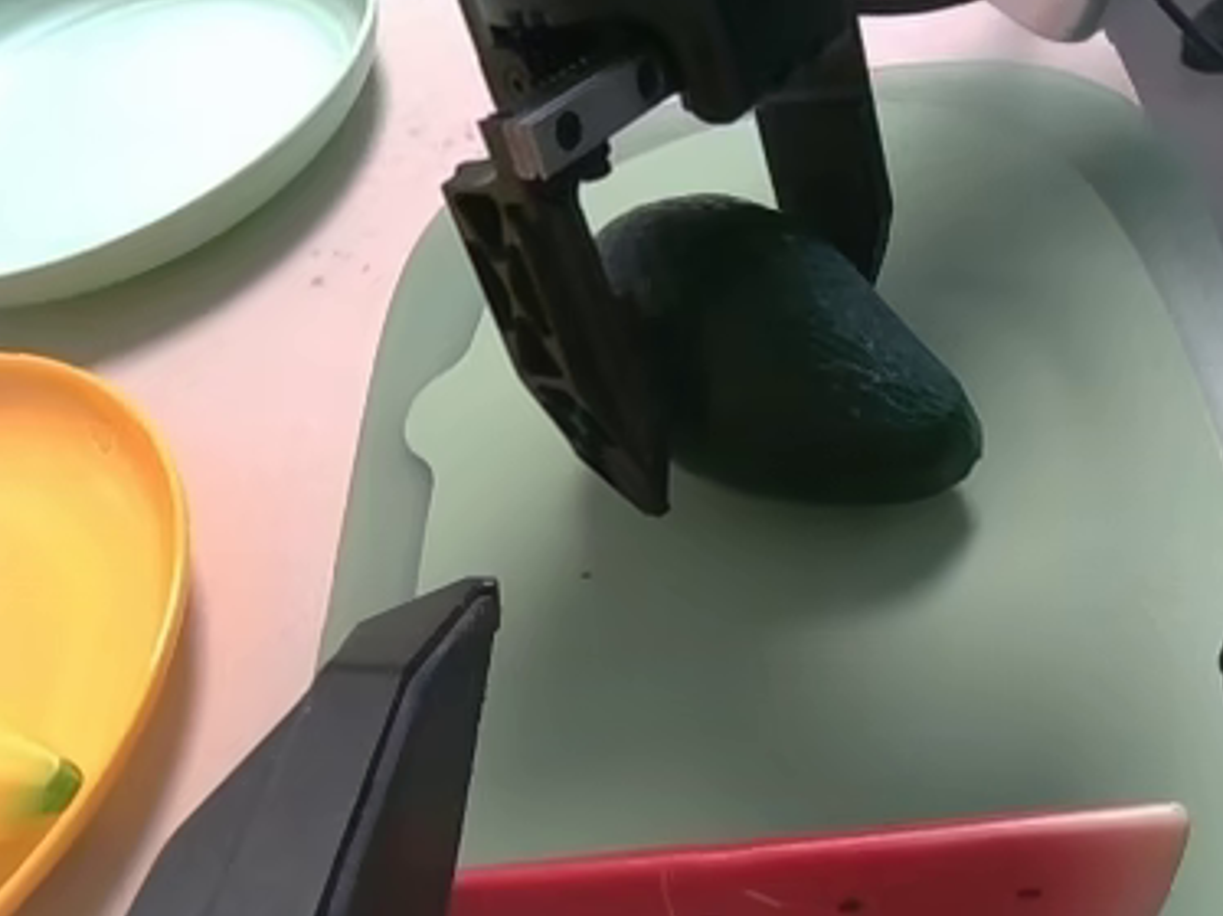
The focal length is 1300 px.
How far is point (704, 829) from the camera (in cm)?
22.6
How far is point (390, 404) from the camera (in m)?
0.31
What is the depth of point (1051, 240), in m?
0.29
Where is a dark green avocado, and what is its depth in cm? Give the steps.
Location: (806, 394)
Opposite edges: (740, 200), (848, 502)
Size in the image = √((848 − 740)² + (502 − 200)²) = 321 px
Actual size ≈ 6.4 cm
Distance from the camera = focal length × actual size / size in the image = 1300 × 6.4 / 321 = 25.9 cm
